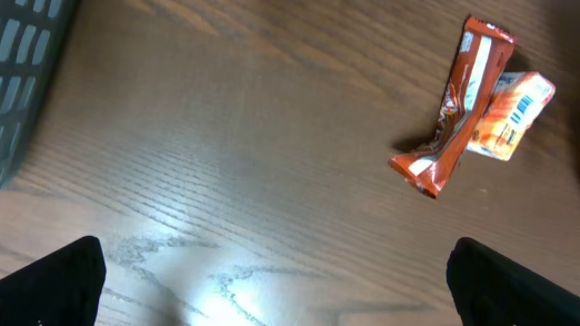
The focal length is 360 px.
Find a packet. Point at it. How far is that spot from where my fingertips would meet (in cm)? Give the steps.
Where the fingertips would meet: pixel (271, 258), depth: about 9.5 cm
Packet: pixel (423, 166), depth: about 31.3 cm
Ahead = object depth - fingertip depth = 31.3 - 9.5 = 21.8 cm
Right of the fingertips: about 13.1 cm
Down from the fingertips: about -0.2 cm
Total distance = sqrt(ahead^2 + right^2 + down^2) = sqrt(21.8^2 + 13.1^2 + (-0.2)^2) = 25.4 cm
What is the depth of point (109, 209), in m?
0.329
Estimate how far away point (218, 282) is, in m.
0.343
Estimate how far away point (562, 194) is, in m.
0.363
